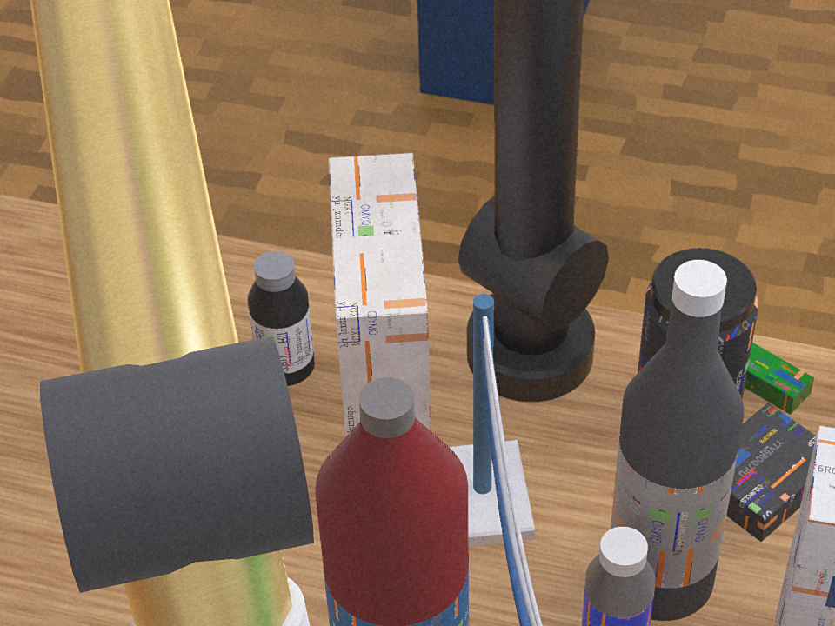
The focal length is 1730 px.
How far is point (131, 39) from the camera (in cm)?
74.4
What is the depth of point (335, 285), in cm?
115.7
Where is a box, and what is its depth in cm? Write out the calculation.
Position in the image: (378, 278)
Endpoints: (335, 297), (425, 291)
Span in pixels = √((425 - 335)² + (297 - 291)²) = 90 px
Physical span ≈ 6.0 cm
Depth = focal length × physical span / span in pixels = 1730 × 6.0 / 90 = 115.3 cm
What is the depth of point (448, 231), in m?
2.72
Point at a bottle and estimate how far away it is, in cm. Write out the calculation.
Position in the image: (283, 314)
Endpoints: (250, 321), (309, 315)
Span in pixels = √((309 - 250)² + (321 - 315)²) = 59 px
Physical span ≈ 4.5 cm
Depth = focal length × physical span / span in pixels = 1730 × 4.5 / 59 = 131.9 cm
